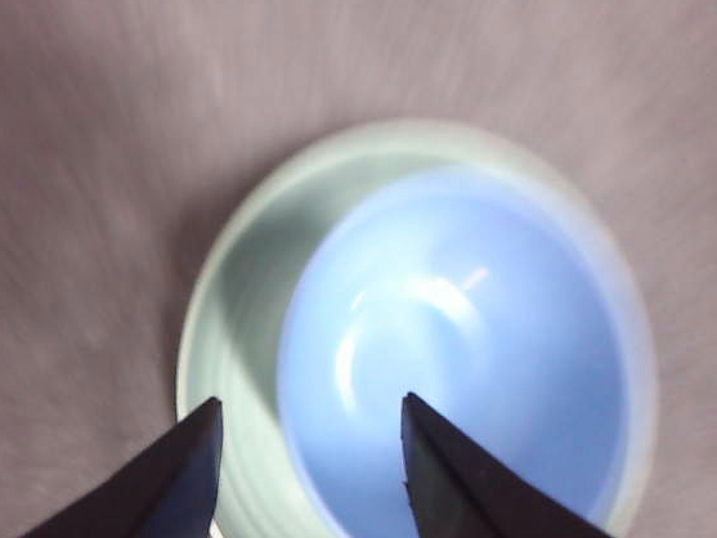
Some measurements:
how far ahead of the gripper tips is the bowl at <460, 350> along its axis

about 12.2 cm

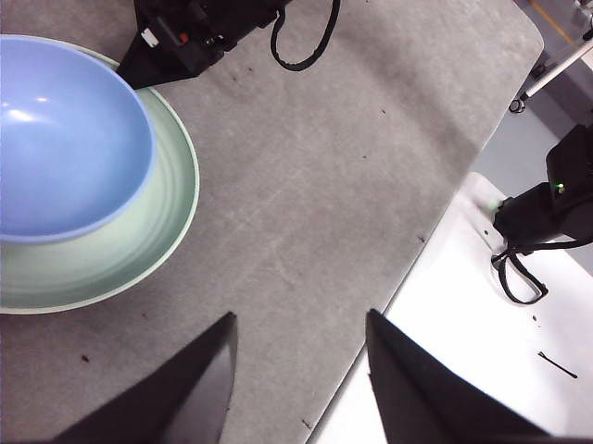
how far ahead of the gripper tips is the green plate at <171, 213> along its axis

about 19.4 cm

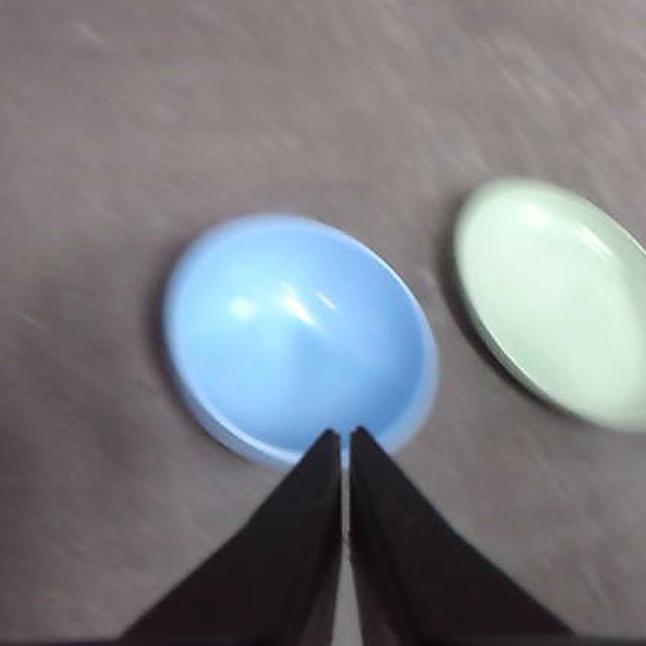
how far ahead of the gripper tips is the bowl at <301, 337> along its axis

about 24.2 cm

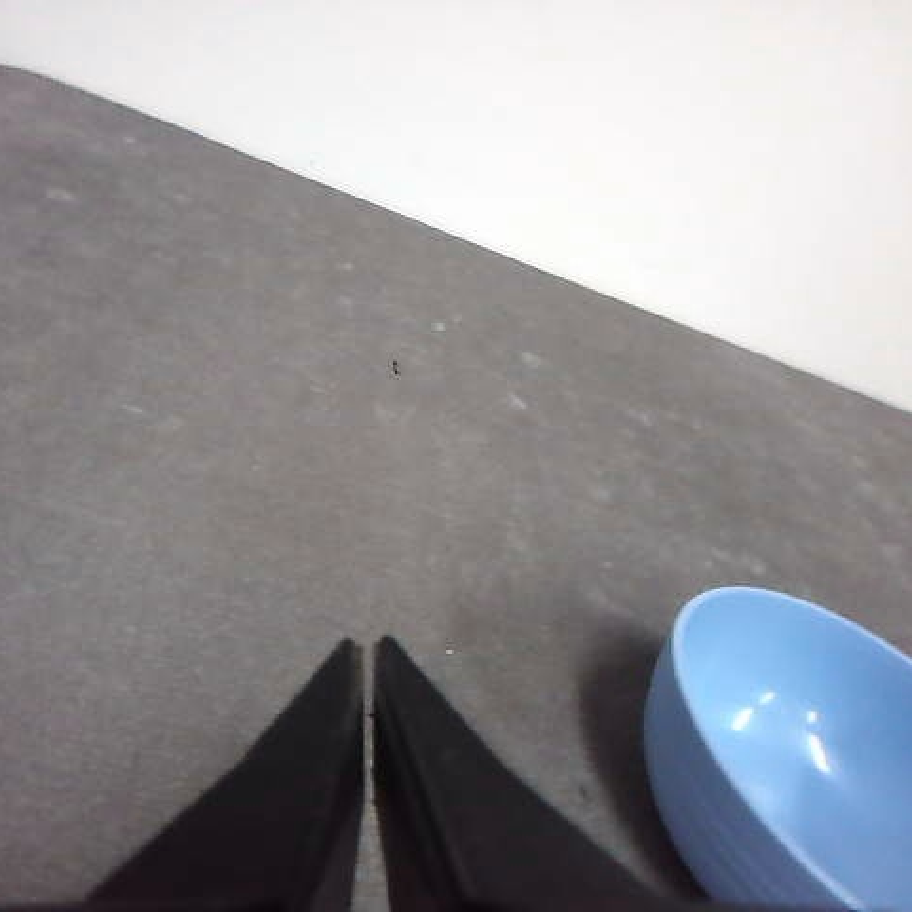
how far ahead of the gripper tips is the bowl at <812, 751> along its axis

about 15.0 cm

